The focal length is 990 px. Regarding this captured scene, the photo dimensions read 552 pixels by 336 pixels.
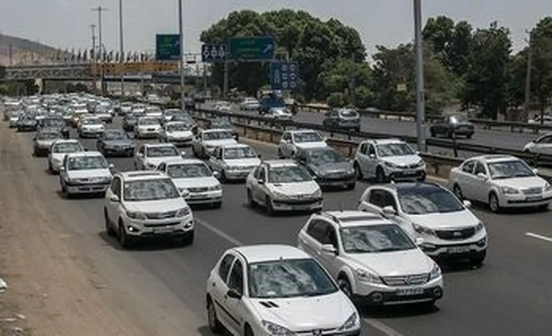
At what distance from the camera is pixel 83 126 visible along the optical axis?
221 feet

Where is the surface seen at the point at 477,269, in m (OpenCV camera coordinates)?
(3.75, 1.88, 18.47)

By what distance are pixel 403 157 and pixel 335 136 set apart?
71.3ft

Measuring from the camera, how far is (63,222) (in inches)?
1097

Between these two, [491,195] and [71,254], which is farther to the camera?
[491,195]

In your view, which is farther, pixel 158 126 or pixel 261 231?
pixel 158 126

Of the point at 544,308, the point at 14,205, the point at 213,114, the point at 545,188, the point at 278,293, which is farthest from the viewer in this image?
the point at 213,114

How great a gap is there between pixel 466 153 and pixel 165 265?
2546cm

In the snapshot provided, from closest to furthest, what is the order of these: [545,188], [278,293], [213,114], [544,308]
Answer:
[278,293] < [544,308] < [545,188] < [213,114]

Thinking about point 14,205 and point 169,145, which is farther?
point 169,145

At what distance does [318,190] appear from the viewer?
2797 cm

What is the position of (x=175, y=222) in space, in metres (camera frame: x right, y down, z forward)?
(-2.26, 1.23, 22.42)

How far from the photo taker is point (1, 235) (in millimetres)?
25484

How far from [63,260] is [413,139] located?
26196 mm

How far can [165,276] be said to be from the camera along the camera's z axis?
19.0 meters

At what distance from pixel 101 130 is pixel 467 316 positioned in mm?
55296

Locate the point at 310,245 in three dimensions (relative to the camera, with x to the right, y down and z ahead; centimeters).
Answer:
(59, 132, 1688)

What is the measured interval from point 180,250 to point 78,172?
12.8 m

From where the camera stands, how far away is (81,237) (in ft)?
81.4

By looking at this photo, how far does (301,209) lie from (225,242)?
5.21 meters

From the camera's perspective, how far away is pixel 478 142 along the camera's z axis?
54969mm

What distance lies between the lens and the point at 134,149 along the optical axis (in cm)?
5206

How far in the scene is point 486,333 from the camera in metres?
13.3
